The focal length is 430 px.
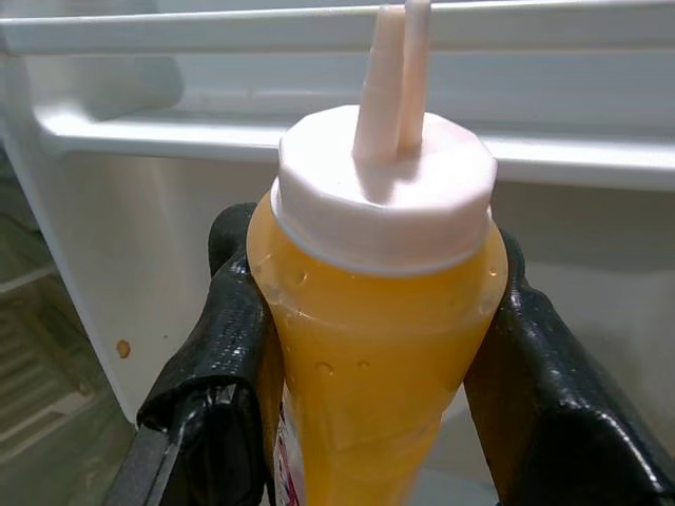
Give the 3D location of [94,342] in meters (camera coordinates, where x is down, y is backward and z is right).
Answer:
(0.062, -0.285, -0.163)

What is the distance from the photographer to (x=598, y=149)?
0.521ft

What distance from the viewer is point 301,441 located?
8.9 centimetres

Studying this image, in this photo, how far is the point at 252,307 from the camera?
65 millimetres

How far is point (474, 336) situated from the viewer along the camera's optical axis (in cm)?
6.8

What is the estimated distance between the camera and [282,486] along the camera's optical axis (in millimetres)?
107

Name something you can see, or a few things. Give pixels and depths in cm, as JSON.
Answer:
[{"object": "yellow squeeze bottle", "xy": [375, 326], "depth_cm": 6.1}]

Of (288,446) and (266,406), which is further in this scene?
(288,446)

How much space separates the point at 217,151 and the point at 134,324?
0.17 meters

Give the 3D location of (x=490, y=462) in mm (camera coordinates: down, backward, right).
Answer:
(36, -72, 26)

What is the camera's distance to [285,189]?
62 millimetres

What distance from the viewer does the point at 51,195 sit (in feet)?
0.80

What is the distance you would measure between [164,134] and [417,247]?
0.660 ft

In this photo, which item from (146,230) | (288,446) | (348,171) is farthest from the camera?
(146,230)

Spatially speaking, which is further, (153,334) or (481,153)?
(153,334)

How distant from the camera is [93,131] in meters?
0.23

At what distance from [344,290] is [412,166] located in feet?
0.07

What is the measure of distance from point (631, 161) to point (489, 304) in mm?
124
